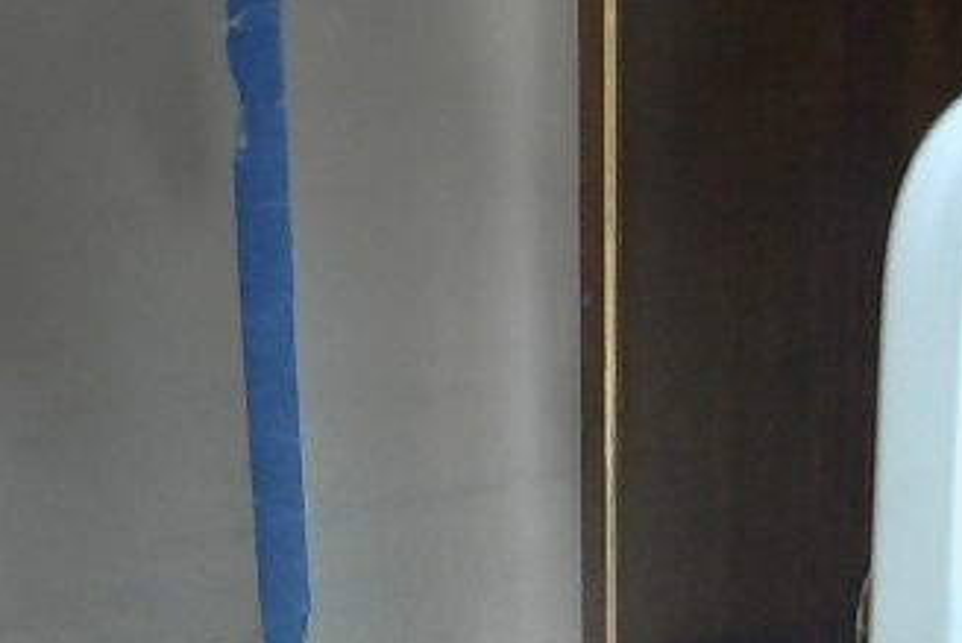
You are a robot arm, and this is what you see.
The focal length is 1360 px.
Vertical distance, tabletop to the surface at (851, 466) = 94 mm
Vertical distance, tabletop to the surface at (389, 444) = 0 mm
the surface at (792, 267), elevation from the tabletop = 80 mm
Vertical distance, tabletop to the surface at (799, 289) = 81 mm
